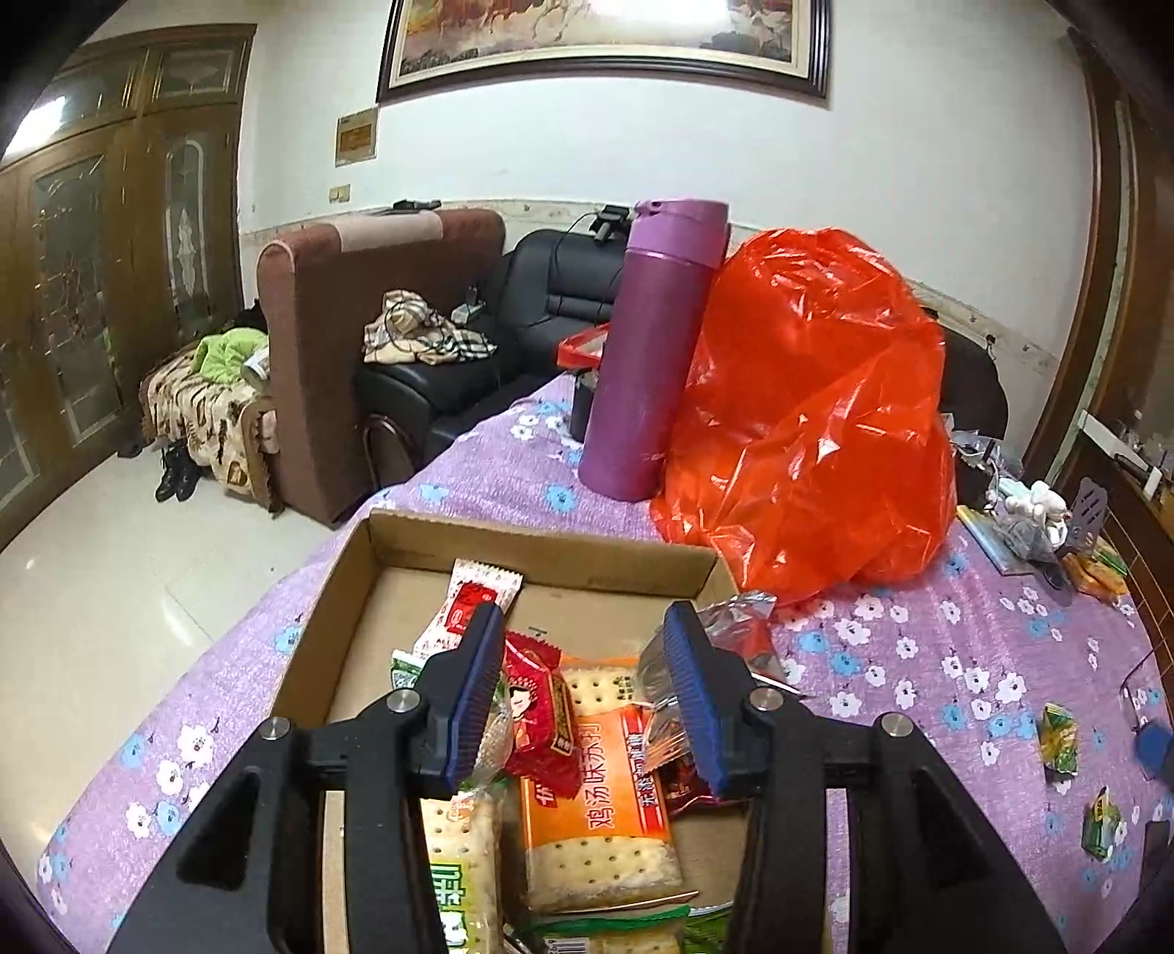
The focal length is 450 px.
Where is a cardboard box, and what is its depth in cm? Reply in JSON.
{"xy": [596, 594], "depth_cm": 25.8}
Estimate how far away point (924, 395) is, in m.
0.22
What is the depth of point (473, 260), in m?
1.45
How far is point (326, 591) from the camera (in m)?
0.19
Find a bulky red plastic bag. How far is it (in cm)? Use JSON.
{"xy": [808, 461], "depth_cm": 22.9}
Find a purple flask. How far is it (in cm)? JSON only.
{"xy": [679, 240], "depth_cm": 24.9}
